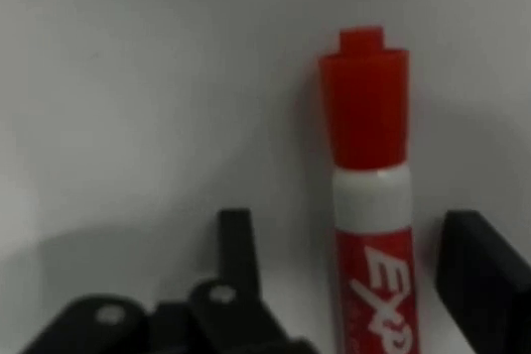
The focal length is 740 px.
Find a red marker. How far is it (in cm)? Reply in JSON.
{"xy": [364, 69], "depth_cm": 14.3}
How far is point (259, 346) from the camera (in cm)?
10.4
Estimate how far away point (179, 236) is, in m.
0.169
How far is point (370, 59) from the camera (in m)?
0.144
